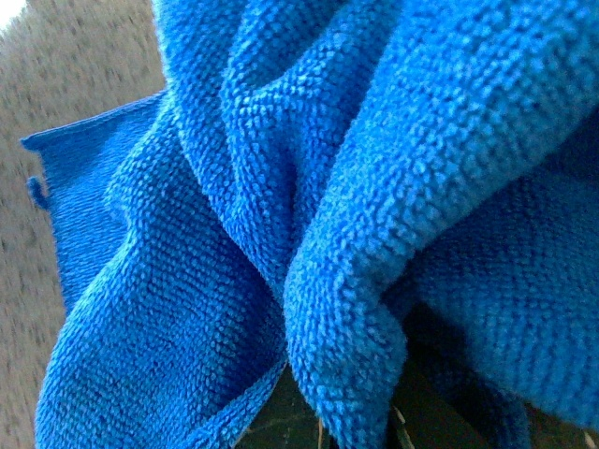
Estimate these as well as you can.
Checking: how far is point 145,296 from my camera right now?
approx. 8.8cm
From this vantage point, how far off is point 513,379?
approx. 6.6cm
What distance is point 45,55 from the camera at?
approx. 17.2cm
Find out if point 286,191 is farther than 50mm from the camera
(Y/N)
Y
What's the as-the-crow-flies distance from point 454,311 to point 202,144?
approx. 5.8cm
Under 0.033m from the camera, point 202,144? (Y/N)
N
